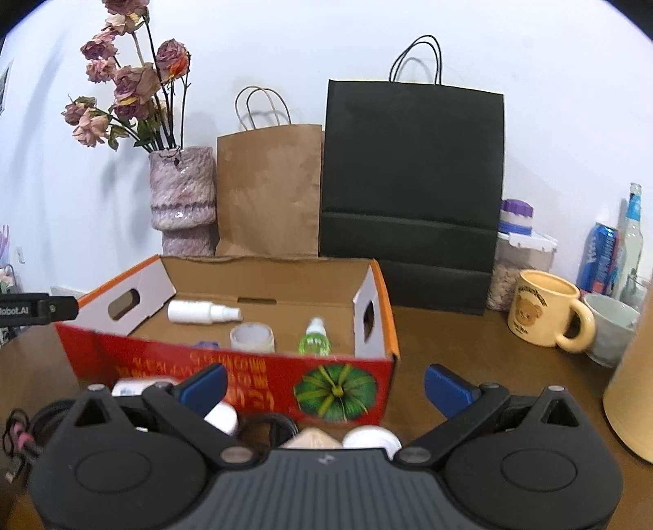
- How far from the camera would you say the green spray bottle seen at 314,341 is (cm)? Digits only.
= 28.5
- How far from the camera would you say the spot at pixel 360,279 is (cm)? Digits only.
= 40.7
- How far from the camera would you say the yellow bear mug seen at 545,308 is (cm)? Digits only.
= 30.9
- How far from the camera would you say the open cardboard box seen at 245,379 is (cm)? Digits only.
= 20.7
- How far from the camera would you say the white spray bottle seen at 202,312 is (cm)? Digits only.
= 35.0
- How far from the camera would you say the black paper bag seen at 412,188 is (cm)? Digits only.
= 37.9
